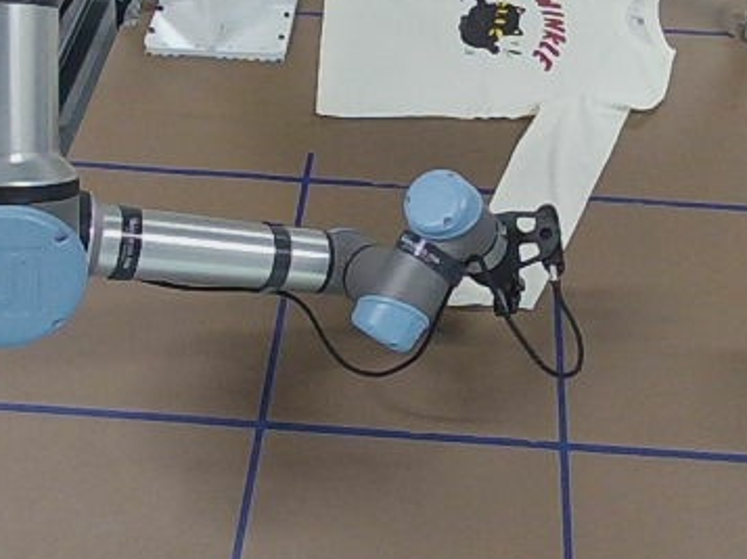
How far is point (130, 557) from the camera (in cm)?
92.8
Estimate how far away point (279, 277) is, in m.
0.870
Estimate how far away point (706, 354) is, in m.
1.083
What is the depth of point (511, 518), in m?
0.956
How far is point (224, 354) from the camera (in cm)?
108.0
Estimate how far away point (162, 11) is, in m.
1.459
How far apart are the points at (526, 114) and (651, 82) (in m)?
0.245
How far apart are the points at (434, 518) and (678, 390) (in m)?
0.376
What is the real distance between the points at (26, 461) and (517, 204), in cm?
78.0
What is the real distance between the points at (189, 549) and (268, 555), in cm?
9.7
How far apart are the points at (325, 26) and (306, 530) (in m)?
0.897
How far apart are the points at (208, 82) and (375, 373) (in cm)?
63.6
